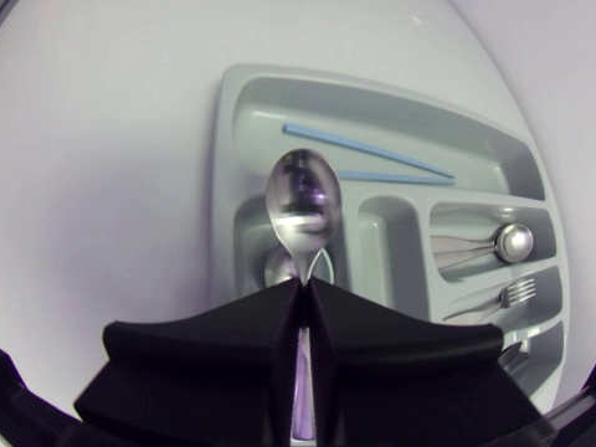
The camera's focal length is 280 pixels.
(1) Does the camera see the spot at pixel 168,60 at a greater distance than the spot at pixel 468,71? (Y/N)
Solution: N
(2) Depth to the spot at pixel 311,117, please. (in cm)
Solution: 19.9 centimeters
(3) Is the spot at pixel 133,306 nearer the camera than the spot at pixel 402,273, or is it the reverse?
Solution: the spot at pixel 133,306
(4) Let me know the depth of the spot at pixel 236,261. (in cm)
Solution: 13.8 centimeters
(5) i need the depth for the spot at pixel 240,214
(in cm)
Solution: 14.1 centimeters
